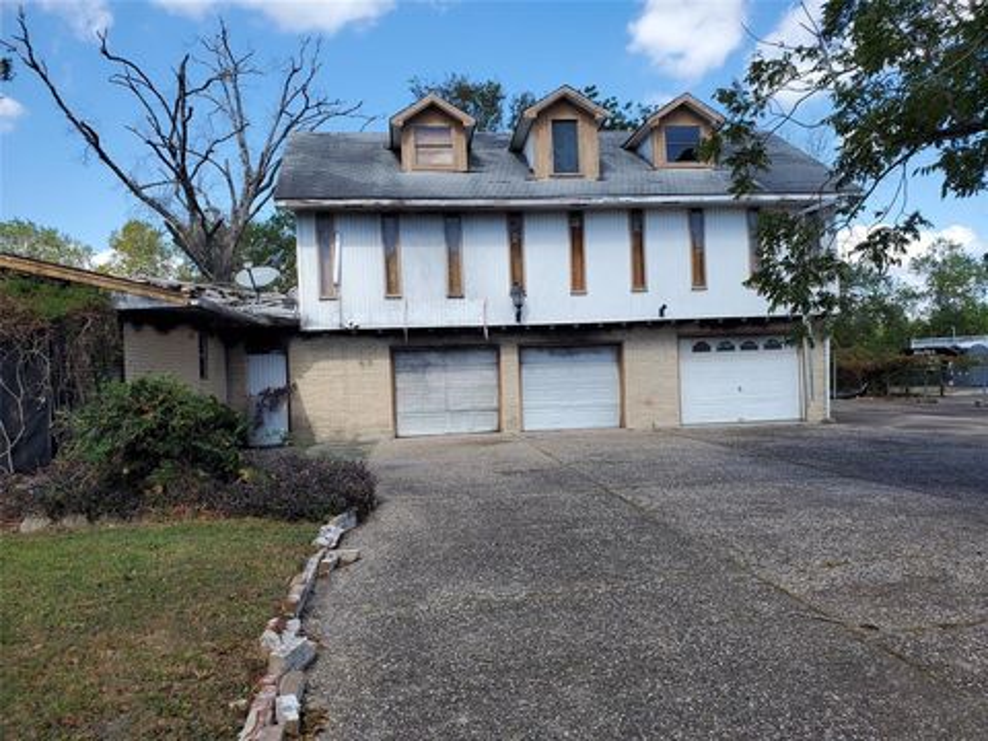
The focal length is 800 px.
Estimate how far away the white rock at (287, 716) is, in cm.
354.1
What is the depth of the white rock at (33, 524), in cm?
787.9
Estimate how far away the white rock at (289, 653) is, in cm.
424.0
